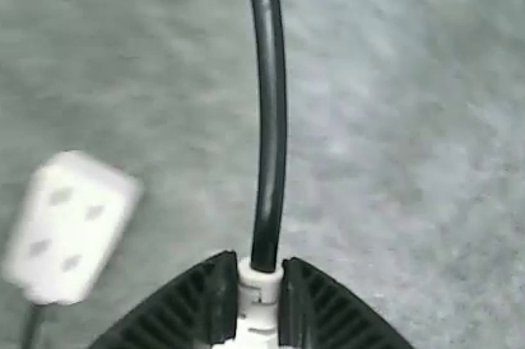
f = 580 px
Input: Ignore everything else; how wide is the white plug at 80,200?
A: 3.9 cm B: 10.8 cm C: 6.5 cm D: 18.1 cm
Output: A
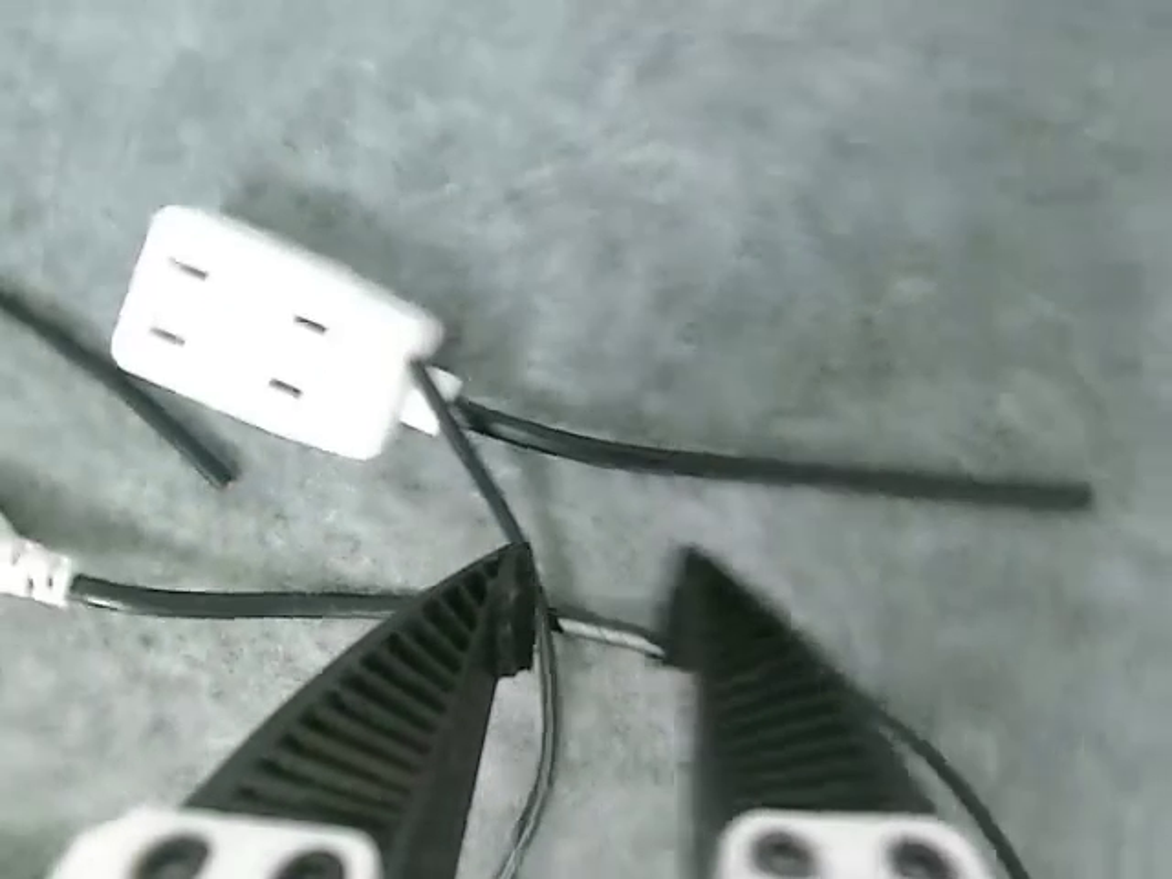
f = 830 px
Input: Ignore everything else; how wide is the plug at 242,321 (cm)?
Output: 3.4 cm.
